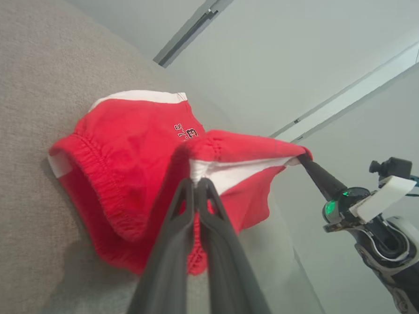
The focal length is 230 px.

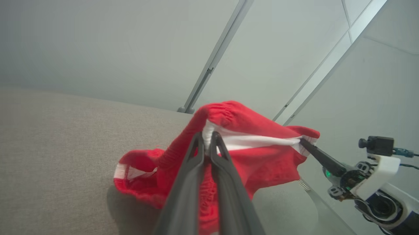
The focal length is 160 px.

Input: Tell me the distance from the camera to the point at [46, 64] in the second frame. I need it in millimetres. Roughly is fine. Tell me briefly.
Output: About 481 mm.
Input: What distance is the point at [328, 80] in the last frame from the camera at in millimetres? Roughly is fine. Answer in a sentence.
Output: It's about 1144 mm away.
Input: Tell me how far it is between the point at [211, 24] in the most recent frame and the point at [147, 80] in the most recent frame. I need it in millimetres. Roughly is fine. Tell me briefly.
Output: Just about 370 mm.
